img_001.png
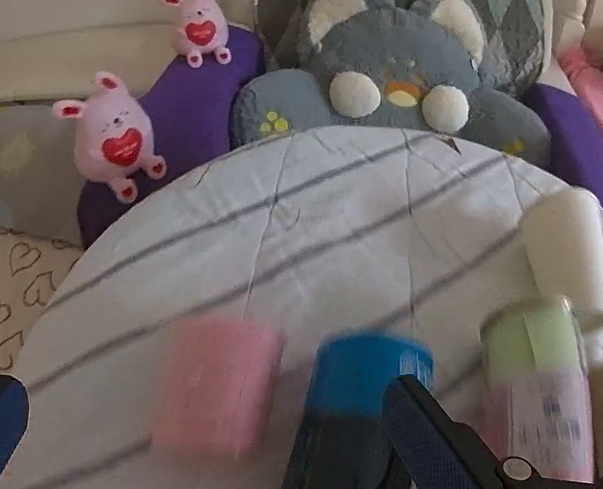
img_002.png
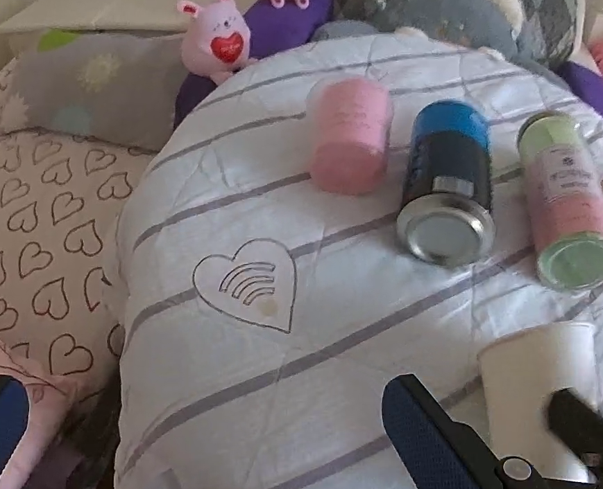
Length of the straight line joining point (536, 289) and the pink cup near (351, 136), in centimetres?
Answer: 17.2
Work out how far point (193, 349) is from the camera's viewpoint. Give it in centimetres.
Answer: 23.4
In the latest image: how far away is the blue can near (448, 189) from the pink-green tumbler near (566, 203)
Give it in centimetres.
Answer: 10.0
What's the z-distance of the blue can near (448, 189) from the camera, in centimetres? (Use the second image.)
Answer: 24.4
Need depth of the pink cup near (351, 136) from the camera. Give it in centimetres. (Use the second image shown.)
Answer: 27.8
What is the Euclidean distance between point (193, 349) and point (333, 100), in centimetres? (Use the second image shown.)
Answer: 19.4
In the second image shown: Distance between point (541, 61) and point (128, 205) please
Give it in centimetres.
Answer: 105.4
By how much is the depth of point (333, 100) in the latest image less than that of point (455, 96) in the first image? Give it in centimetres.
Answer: 45.8
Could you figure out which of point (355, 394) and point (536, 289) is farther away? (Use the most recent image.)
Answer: point (536, 289)
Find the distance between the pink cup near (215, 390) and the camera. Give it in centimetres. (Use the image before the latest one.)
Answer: 18.7
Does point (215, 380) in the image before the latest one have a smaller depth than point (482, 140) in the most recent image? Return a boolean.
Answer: true
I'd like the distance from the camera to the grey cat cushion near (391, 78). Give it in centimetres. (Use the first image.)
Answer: 76.7
